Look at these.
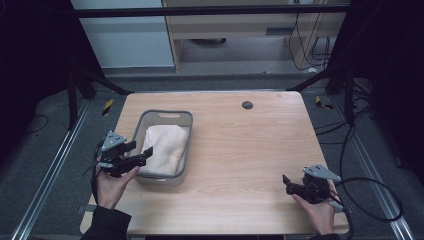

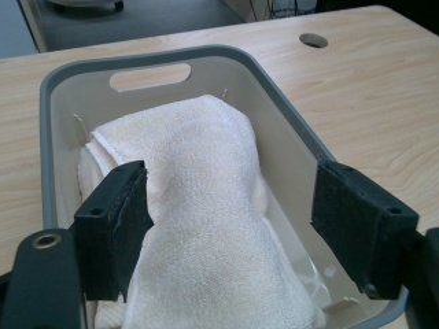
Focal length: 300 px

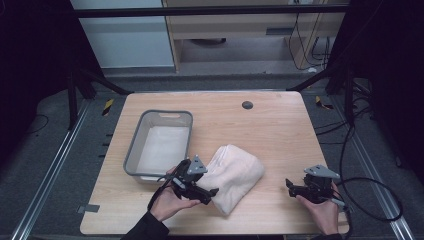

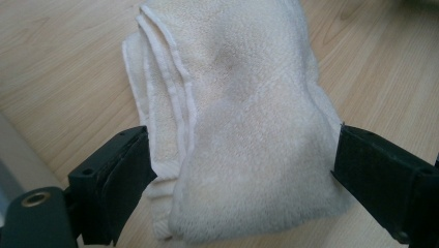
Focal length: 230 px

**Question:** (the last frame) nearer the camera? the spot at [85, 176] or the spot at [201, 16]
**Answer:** The spot at [85, 176] is the nearer one.

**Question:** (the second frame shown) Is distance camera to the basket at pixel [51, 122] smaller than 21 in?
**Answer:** yes

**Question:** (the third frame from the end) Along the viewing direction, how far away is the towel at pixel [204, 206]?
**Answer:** Maybe 7.0 in.

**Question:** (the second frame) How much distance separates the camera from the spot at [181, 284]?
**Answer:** Approximately 6.1 in.

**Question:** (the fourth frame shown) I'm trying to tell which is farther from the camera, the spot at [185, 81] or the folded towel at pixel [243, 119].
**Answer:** The spot at [185, 81] is more distant.

